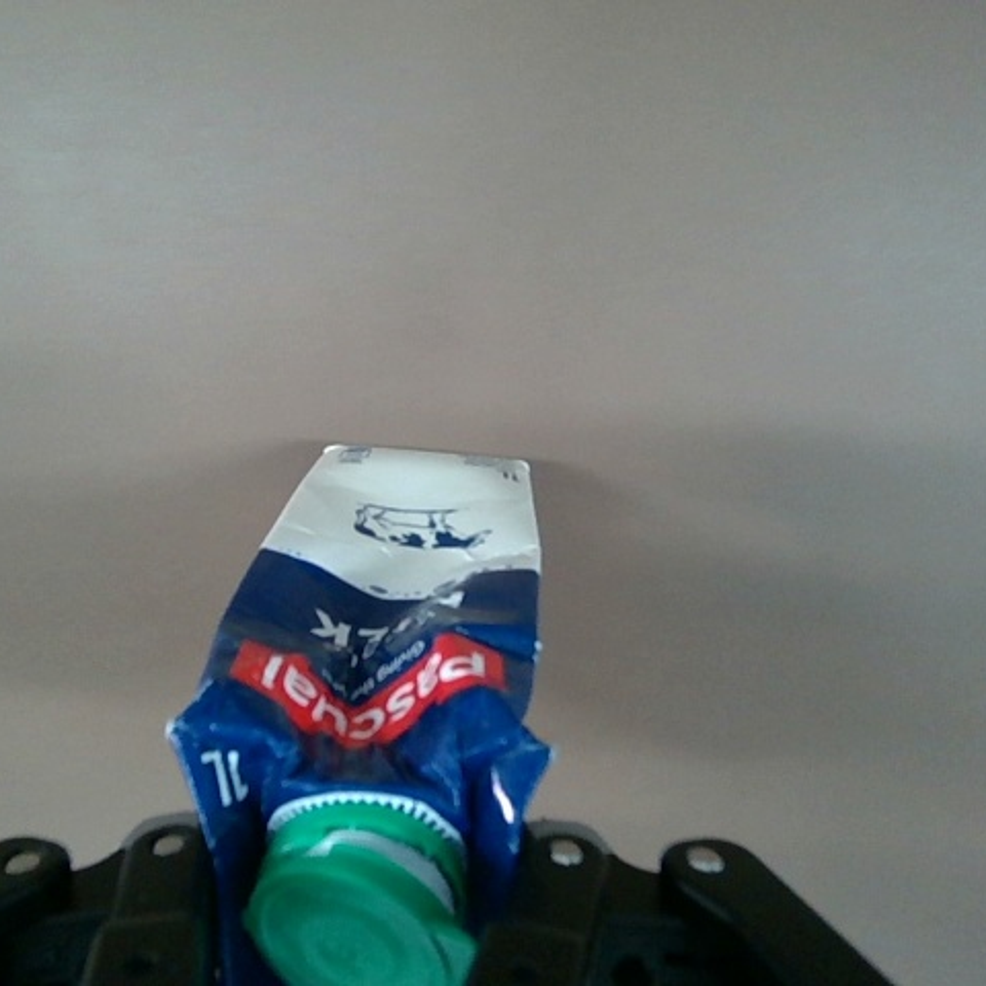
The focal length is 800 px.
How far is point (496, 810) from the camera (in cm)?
11.4
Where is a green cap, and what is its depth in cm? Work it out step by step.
Pixel: (358, 915)
Endpoints: (253, 894), (452, 894)
Size in the image = 452 - 253 = 199 px
Actual size: about 2.7 cm
Distance = focal length * actual size / size in the image = 800 * 2.7 / 199 = 10.9 cm
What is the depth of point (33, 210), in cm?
31.1
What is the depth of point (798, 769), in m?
0.35
